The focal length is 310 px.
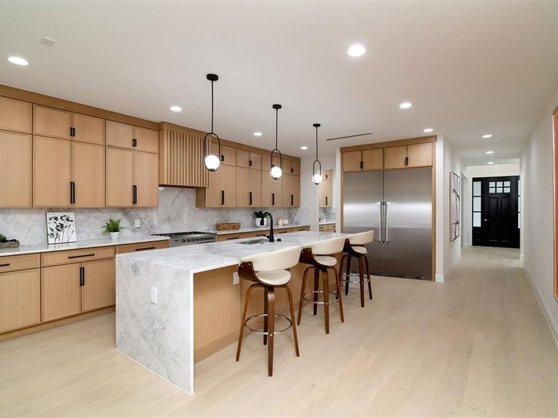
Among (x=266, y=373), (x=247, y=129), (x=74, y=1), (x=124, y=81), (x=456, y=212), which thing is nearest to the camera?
(x=74, y=1)

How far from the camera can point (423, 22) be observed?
6.82 feet

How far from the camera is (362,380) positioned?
2.33 metres

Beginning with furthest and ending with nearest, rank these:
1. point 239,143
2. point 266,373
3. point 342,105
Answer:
point 239,143, point 342,105, point 266,373

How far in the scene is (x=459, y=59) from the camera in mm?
2576

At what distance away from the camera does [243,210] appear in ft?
22.2

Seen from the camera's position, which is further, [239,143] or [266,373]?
[239,143]

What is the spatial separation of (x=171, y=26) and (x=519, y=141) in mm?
6375

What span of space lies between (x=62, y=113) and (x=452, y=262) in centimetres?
734

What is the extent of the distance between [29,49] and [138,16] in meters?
1.17

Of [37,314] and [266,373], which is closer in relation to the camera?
[266,373]

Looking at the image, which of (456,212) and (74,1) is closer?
(74,1)

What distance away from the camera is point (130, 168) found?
4407 millimetres

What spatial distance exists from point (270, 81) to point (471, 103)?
2.46m

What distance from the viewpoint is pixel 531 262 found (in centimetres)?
528

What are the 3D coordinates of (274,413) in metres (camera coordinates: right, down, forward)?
(-0.03, 1.32, 1.98)

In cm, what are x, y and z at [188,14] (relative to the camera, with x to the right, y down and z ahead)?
(-60, -129, 207)

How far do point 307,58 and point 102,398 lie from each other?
9.95 ft

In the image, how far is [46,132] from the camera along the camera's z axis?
3635mm

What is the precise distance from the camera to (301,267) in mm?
3978

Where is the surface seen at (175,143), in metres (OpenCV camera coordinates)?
(-1.62, -1.03, 4.90)

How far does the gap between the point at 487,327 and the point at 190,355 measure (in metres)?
3.15

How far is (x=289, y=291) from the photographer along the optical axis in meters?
2.72
